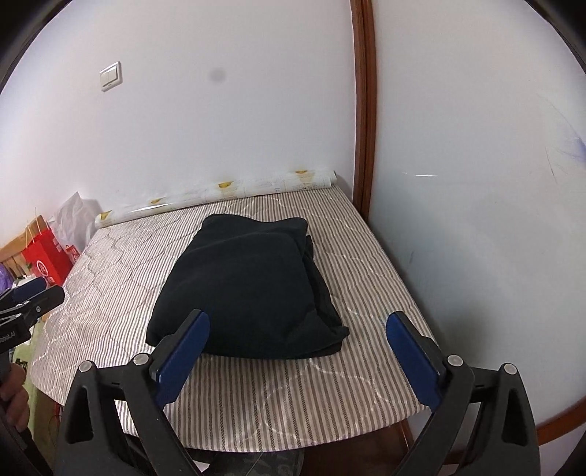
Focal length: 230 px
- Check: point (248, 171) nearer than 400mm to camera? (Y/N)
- N.
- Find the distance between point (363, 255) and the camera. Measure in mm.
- I'd estimate 454mm.
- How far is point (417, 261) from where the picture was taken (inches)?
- Approximately 21.1in.
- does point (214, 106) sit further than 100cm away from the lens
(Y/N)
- N.
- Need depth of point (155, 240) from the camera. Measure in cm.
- It's about 53.3cm away.
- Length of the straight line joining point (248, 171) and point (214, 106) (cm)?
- Just about 25.0cm.
